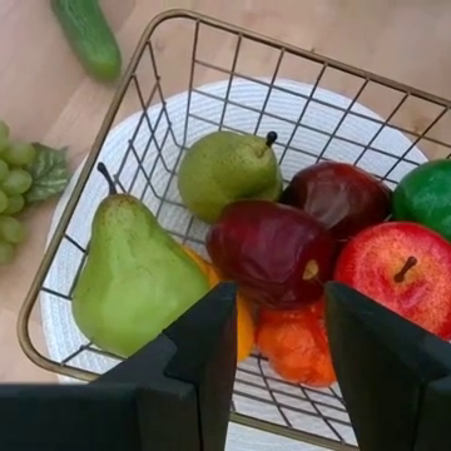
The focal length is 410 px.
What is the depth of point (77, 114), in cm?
35.5
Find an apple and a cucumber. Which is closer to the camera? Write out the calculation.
Apple: at (401, 263), depth ≈ 22.4 cm
Cucumber: at (89, 25), depth ≈ 34.2 cm
Compare the depths: 22.4 < 34.2
Closer: apple
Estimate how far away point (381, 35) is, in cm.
42.7
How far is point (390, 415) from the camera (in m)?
0.067
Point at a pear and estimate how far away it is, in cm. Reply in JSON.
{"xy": [228, 167], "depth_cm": 27.3}
